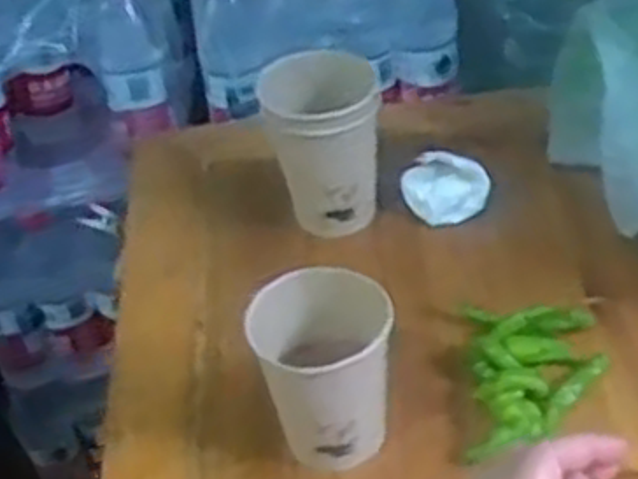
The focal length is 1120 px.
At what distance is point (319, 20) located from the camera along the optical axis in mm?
1063

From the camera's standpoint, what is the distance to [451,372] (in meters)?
0.629

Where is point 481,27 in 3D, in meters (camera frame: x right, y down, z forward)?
(0.179, -0.231, 1.243)

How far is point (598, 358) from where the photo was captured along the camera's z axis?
618 millimetres

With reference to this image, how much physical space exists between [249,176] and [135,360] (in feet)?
0.613

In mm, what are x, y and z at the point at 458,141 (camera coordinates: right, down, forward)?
(101, -70, 813)

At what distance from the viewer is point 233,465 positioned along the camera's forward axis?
59.5 centimetres

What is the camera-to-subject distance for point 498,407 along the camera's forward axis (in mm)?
584

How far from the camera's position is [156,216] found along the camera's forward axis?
0.787 m

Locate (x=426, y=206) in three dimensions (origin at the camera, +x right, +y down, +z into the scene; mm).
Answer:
(71, -21, 731)

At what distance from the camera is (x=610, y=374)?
2.019ft

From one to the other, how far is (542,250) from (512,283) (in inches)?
1.57

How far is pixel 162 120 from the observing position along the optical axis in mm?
1141

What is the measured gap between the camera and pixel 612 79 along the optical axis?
70.3 centimetres
